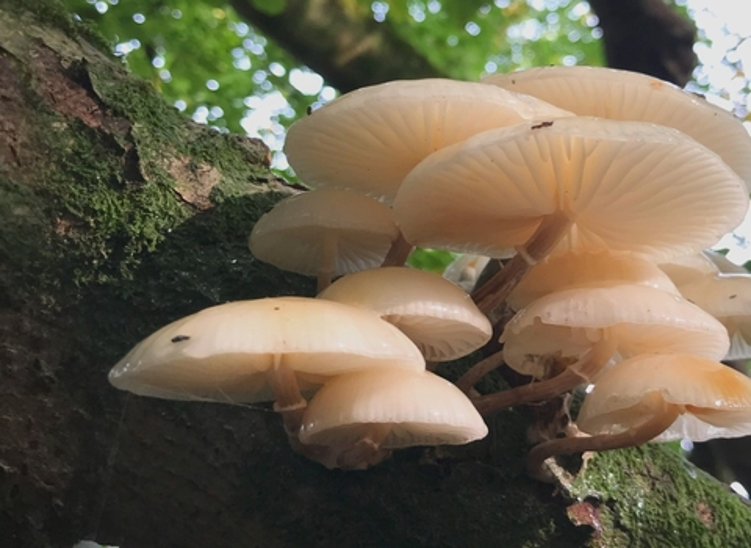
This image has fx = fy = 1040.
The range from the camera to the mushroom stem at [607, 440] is 230 mm.
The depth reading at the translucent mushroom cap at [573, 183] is 219 mm.
